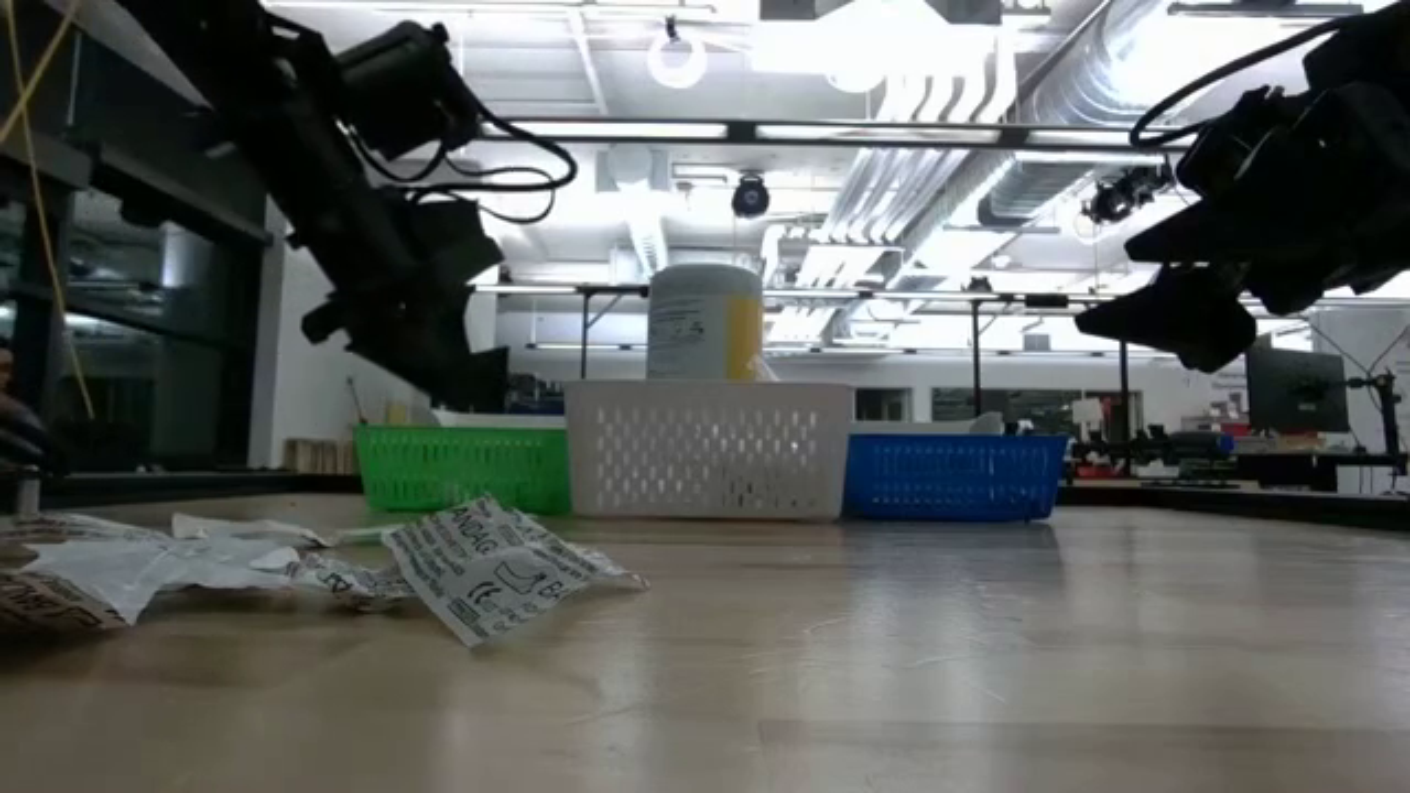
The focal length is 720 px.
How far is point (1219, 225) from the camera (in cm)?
33.9
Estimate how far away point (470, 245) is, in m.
0.42
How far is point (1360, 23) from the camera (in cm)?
37.5
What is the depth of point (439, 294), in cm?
40.3
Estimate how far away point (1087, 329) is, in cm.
41.6
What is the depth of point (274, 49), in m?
0.41
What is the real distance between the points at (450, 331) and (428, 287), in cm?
8.0
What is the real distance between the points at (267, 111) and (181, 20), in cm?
6.2
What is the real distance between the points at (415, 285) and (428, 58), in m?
0.15
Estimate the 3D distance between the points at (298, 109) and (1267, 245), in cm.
50.9
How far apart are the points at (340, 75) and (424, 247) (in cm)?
10.8
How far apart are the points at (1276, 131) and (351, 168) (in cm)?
49.0
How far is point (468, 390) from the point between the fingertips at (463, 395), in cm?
2.0
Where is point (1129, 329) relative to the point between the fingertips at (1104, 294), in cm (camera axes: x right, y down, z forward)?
2.9, 1.6, 2.8
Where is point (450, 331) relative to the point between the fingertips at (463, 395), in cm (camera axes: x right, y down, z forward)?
0.2, -4.2, -3.3
